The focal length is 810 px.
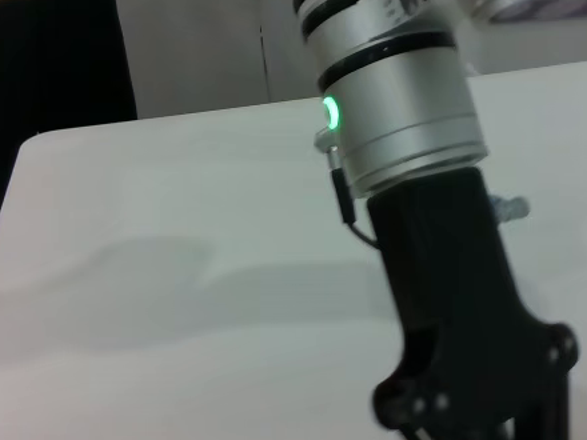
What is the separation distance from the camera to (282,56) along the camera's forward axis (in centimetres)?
196.7

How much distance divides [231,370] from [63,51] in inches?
40.42

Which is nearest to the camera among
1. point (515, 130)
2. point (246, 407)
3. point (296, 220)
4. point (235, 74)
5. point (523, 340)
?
point (523, 340)

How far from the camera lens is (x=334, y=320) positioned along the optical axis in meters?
0.48

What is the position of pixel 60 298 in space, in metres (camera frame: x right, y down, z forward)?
(-0.145, 0.049, 0.519)

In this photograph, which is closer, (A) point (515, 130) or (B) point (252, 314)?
(B) point (252, 314)

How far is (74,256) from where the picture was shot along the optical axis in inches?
21.97

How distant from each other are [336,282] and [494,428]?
0.25 metres

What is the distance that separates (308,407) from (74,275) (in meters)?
0.20

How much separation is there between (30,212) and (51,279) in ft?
0.32

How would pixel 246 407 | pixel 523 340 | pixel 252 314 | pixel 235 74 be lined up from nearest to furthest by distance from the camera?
pixel 523 340 < pixel 246 407 < pixel 252 314 < pixel 235 74

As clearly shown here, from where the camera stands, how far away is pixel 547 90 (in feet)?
2.44

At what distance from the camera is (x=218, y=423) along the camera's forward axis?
0.41 metres

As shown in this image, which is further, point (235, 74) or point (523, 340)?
point (235, 74)

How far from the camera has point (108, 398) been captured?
436mm

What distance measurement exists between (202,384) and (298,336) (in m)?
0.06

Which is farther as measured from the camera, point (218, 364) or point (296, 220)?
point (296, 220)

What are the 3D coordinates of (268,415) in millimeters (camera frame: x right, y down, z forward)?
(-13, 100, 414)

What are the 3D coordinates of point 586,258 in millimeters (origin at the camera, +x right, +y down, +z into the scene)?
(189, 25, 510)

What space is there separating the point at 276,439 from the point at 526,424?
0.15 meters

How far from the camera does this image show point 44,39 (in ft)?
4.33

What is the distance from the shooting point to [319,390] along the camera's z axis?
1.399 feet

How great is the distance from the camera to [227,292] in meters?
0.51
